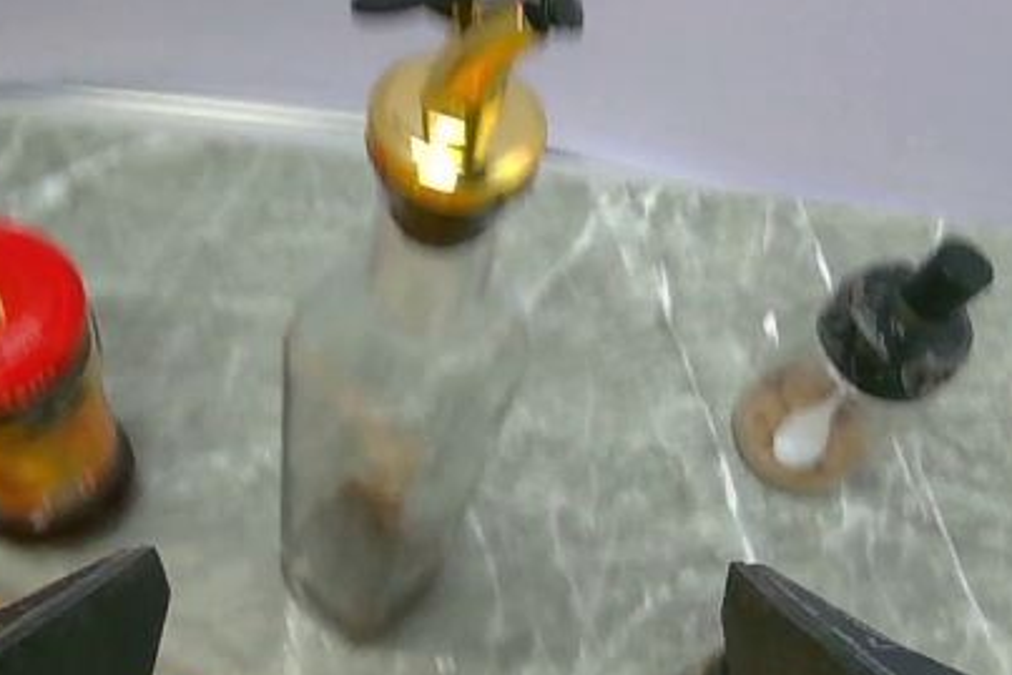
- Could you tell me the width of the small black-capped bottle near (890,342)? (in mm)
= 53
- What's the distance to the small black-capped bottle near (890,342) from the camera position? (in mm)
= 385
